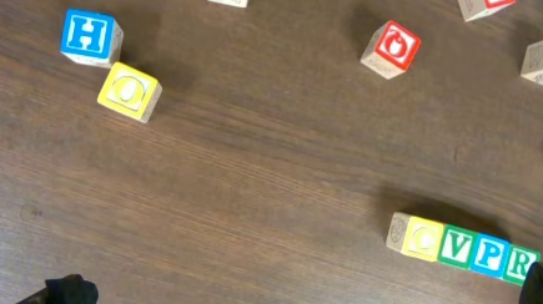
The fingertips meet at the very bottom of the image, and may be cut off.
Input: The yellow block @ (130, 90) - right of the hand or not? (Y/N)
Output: N
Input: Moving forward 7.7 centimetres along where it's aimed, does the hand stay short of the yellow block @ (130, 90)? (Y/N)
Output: Y
